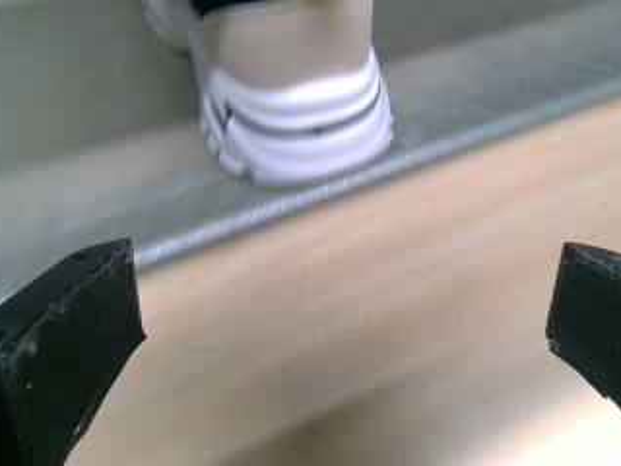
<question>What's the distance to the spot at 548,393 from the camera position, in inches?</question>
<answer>~5.9 inches</answer>
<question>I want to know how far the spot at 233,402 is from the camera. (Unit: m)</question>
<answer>~0.144 metres</answer>
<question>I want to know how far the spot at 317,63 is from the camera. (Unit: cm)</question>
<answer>~15.1 centimetres</answer>
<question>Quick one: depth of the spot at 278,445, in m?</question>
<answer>~0.138 metres</answer>
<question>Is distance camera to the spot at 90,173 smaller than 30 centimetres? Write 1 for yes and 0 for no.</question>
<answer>1</answer>
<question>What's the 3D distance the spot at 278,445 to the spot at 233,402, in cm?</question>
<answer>~2.1 centimetres</answer>
